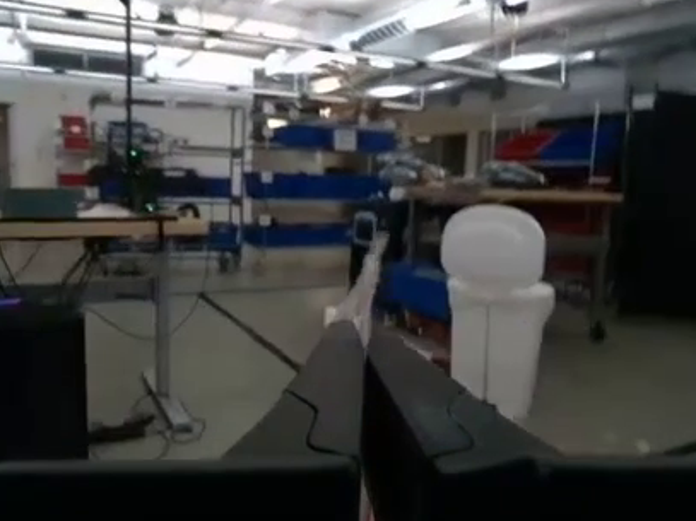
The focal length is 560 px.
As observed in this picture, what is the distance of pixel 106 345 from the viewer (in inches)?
120.88

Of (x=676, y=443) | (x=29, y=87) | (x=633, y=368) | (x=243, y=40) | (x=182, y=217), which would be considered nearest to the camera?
(x=182, y=217)

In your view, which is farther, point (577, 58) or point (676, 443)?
point (577, 58)

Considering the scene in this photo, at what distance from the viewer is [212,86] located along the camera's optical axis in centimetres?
504.7

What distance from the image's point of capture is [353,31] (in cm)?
530.9

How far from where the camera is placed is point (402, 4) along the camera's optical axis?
16.633ft

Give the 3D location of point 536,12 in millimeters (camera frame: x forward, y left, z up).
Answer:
(4924, -1643, 2181)

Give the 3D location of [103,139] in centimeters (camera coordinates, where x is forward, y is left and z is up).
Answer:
(453.1, 207.6, 102.8)

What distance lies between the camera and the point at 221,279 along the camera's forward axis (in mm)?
4988

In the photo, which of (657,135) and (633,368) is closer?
(633,368)

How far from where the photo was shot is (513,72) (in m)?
5.487

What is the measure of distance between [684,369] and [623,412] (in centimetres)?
88.3

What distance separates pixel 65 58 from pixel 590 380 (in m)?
4.530

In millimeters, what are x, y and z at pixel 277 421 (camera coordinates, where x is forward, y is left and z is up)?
(64, 8, -19)

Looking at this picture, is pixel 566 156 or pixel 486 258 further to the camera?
pixel 566 156

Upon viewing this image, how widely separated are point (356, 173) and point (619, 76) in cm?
255.5

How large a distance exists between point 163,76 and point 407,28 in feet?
7.624

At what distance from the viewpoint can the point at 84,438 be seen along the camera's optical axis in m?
1.759

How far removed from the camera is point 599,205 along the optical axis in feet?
12.021

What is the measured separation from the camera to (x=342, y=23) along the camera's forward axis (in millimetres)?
5422

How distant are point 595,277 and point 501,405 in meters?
1.545

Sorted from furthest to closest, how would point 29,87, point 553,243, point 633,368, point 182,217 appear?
point 29,87, point 553,243, point 633,368, point 182,217

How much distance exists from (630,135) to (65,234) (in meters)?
3.791
